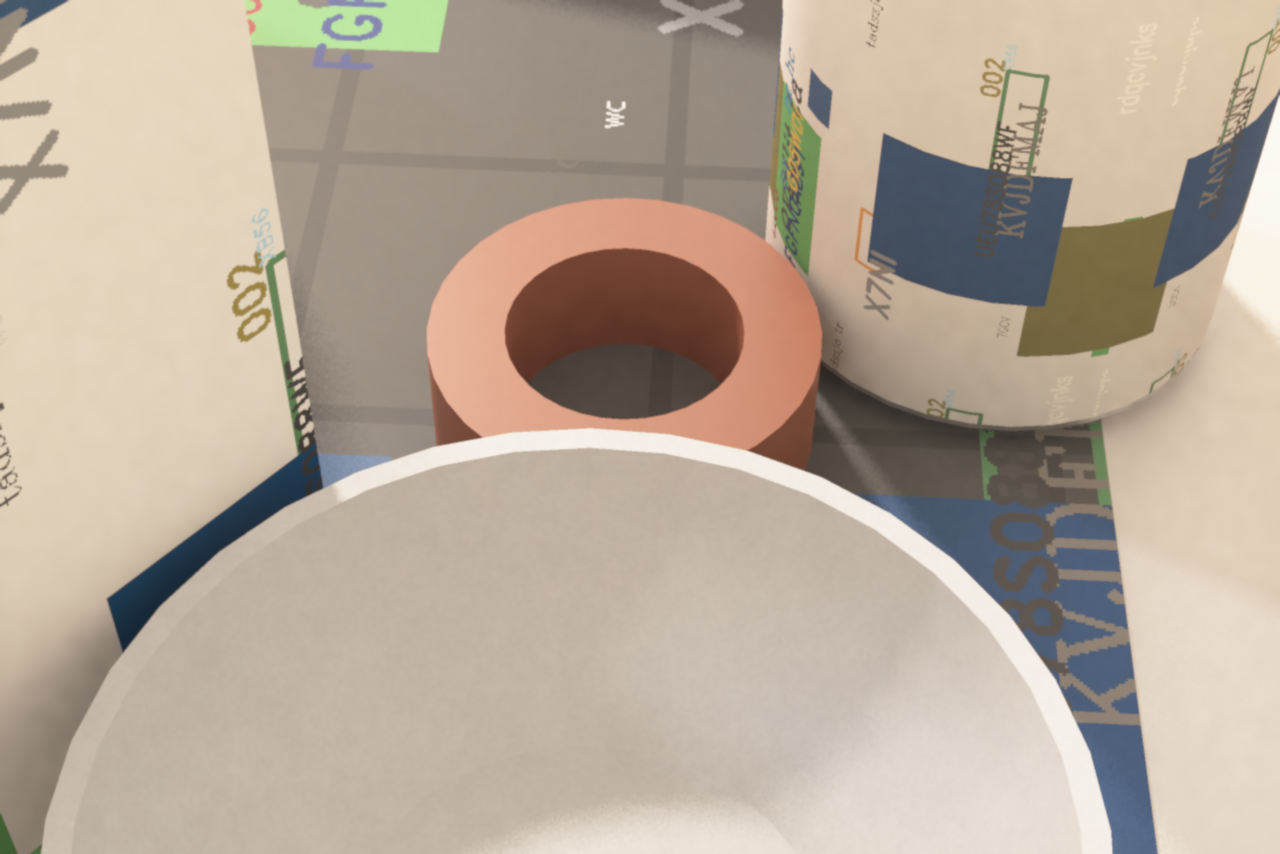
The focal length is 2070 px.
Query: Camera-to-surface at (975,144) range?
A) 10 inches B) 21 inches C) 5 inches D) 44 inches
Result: A) 10 inches
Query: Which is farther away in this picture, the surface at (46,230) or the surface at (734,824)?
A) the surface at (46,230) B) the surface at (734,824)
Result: B) the surface at (734,824)
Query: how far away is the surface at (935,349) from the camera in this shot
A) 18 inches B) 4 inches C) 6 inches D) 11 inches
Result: D) 11 inches
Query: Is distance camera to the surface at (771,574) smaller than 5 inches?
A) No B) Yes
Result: A) No
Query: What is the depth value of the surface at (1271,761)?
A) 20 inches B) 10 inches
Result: B) 10 inches
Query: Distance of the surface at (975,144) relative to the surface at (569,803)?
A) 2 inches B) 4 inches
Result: B) 4 inches
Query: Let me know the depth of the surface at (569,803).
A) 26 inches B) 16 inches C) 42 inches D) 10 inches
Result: D) 10 inches
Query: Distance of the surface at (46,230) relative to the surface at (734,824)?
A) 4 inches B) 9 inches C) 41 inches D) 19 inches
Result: A) 4 inches
